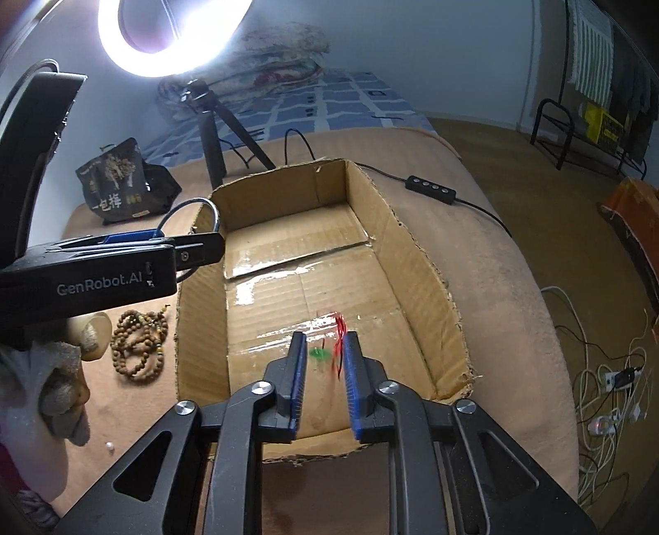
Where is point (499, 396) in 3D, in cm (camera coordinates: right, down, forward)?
(14.1, 10.4, 15.5)

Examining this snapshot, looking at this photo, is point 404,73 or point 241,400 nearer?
point 241,400

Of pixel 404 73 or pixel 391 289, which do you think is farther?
pixel 404 73

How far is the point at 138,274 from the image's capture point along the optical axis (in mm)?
72

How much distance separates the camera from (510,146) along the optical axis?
1121mm

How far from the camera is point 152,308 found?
0.793ft

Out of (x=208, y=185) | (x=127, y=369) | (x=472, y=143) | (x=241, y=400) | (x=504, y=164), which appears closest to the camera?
(x=241, y=400)

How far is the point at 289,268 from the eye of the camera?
248 millimetres

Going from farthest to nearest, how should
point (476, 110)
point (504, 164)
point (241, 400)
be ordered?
1. point (476, 110)
2. point (504, 164)
3. point (241, 400)

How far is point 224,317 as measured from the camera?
0.718ft

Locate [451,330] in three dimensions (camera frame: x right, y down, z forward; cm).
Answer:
(7.5, 3.8, 14.0)

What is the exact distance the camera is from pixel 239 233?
0.291m

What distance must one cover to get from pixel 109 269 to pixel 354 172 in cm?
24.0

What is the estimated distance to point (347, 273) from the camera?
0.238 meters

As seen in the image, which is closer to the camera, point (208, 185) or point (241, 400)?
point (241, 400)

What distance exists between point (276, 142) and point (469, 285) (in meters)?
0.438

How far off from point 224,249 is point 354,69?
59.72 inches

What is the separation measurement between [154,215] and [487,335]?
1.663 ft

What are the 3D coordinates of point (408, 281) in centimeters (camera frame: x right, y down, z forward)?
(6.2, 1.1, 19.4)

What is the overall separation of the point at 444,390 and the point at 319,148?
1.375ft

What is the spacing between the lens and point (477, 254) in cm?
24.5

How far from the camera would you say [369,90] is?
0.785 metres

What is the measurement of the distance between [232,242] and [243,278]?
2.33 inches
